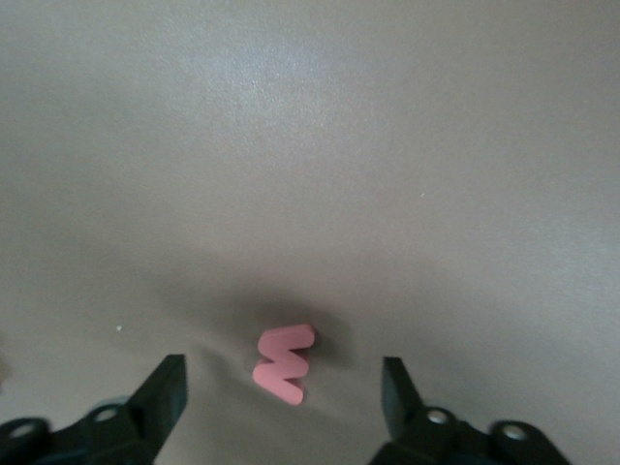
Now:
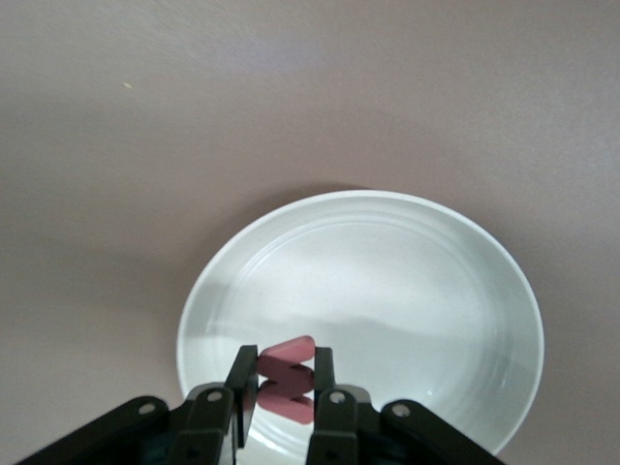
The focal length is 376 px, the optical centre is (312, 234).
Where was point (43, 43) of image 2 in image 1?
[554, 284]
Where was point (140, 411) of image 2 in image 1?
on the gripper
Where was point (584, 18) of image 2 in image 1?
out of view
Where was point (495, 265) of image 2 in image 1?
out of view
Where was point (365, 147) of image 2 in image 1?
out of view
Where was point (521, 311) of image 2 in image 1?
out of view
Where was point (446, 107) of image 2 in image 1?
out of view
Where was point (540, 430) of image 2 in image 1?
out of view
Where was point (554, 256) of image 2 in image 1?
out of view
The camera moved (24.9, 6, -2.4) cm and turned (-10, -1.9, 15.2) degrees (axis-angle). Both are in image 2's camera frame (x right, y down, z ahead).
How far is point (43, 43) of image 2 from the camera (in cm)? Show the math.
In image 1: (554, 284)
Lens distortion: small
With the camera's turn undone = (554, 284) rotated by (10, 1.9, -15.2) degrees = (570, 150)
Parallax in x = 570 - 43 = 527 px
Pixels from centre = 570 - 312 = 258 px
Depth = (focal length · move right - pixels from centre · move ahead) / parallax = (376 · 24.9 - 258 · (-2.4)) / 527 = (9362.4 - (-619.2)) / 527 = 9981.6 / 527 = 18.9 cm
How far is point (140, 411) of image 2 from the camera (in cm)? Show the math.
In image 1: it moves with the camera, so can't triangulate
Estimated depth ≈ 10.8 cm
